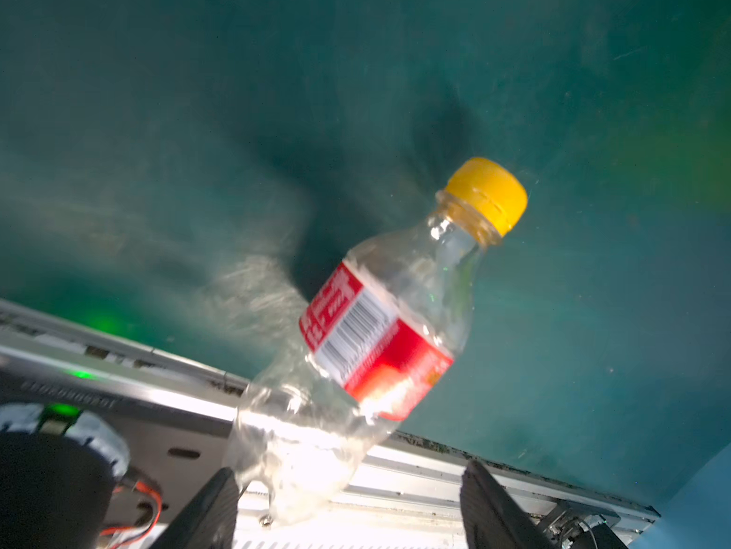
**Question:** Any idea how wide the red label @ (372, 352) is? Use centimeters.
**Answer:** 3.1

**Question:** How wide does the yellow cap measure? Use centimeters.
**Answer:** 1.8

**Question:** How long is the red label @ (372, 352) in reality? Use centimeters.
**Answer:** 5.3

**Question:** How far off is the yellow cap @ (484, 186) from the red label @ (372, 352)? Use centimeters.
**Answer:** 6.7

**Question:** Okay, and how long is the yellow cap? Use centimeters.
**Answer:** 2.8

